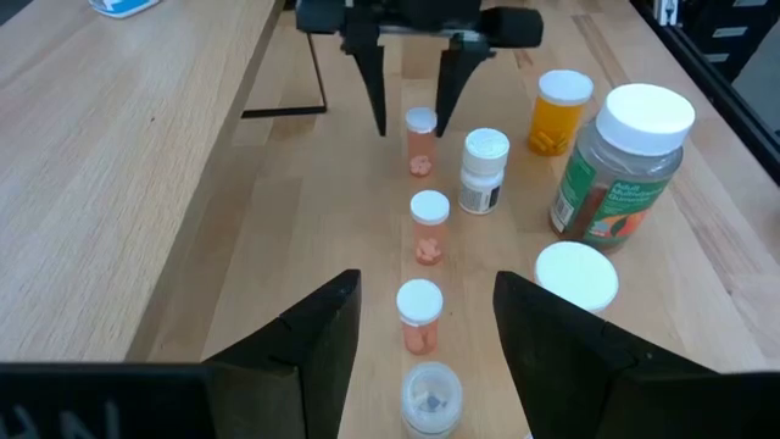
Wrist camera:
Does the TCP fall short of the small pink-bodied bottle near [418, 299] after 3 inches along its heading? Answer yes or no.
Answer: yes
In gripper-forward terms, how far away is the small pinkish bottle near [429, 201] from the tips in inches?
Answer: 6.7
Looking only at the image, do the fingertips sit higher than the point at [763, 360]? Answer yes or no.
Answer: yes
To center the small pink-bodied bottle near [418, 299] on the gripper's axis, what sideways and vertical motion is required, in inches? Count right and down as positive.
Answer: [0.2, 2.6]
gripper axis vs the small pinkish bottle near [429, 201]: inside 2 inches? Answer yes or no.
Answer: yes
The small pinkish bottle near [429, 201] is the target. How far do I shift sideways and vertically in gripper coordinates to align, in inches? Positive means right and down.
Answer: [0.6, 1.0]
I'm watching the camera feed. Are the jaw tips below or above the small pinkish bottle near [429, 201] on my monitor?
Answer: below
